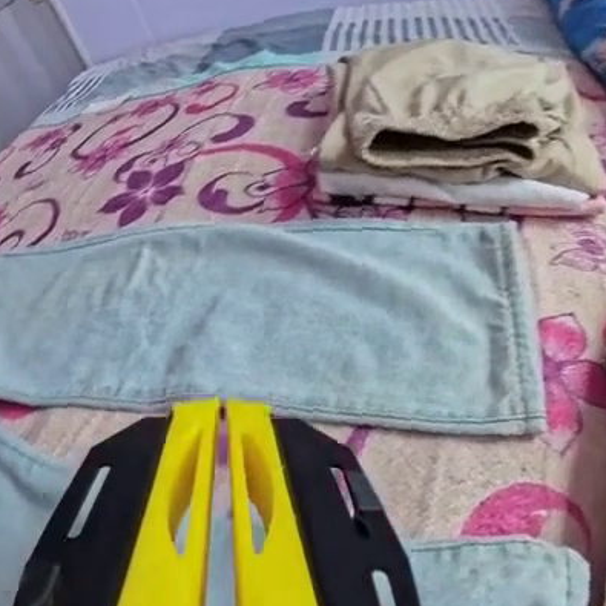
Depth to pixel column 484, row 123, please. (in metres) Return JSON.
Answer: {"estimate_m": 0.355}
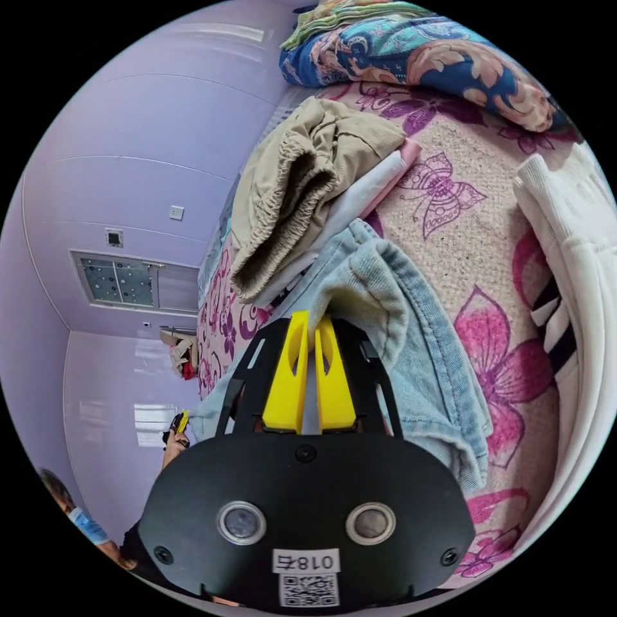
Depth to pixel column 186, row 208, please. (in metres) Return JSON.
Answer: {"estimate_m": 0.878}
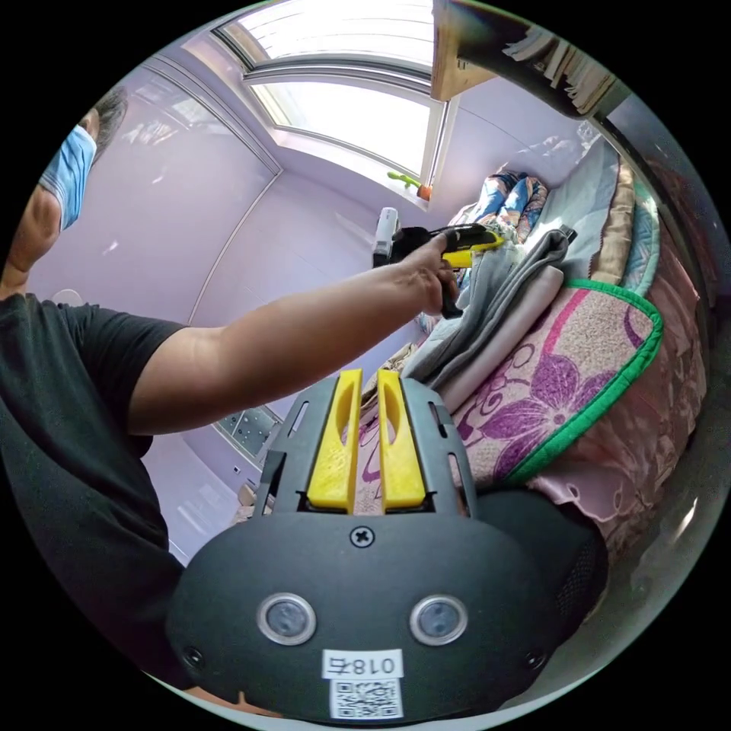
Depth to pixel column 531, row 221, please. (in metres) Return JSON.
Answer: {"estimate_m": 0.555}
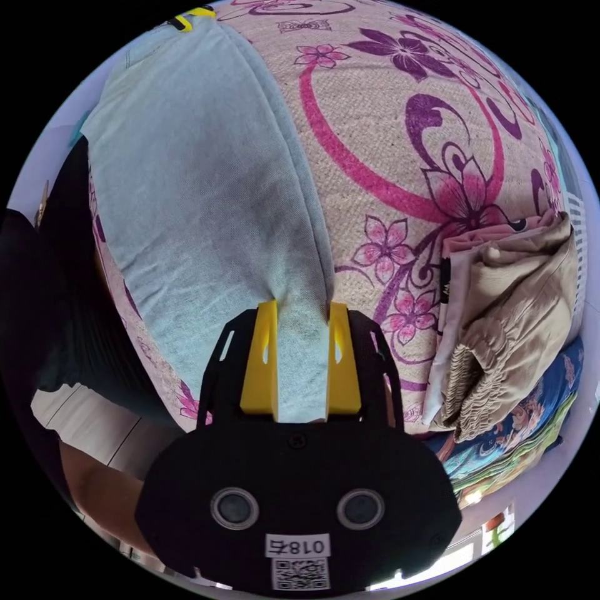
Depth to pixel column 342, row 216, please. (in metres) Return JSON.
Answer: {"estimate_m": 0.131}
